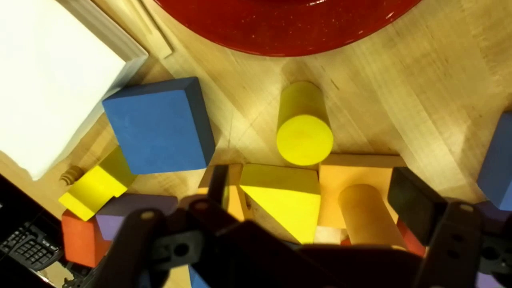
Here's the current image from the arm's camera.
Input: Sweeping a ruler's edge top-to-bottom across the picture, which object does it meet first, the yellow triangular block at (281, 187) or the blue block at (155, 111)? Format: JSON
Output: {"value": "the blue block"}
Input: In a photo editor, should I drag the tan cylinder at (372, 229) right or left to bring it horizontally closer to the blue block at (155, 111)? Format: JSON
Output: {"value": "left"}
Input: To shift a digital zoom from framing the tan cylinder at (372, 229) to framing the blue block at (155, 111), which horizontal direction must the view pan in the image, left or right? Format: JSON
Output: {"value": "left"}
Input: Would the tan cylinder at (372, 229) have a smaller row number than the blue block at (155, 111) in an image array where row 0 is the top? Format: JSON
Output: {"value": "no"}
